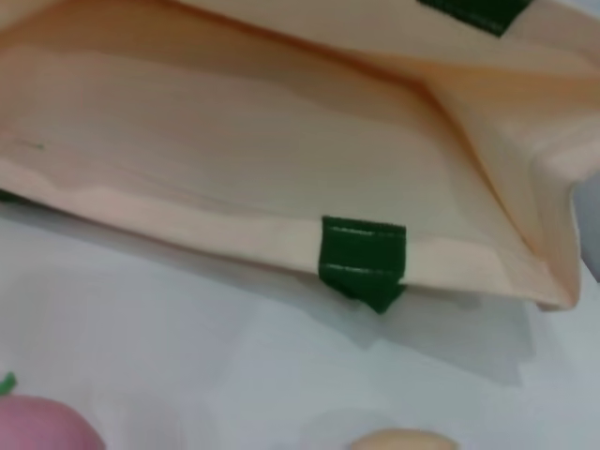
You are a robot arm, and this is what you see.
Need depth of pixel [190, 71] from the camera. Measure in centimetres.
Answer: 32.4cm
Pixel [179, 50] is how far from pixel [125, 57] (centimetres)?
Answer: 3.0cm
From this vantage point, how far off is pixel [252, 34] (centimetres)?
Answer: 34.2cm
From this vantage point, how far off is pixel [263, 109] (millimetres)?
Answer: 320mm
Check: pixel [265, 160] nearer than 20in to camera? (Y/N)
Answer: Y
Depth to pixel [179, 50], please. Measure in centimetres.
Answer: 32.8cm
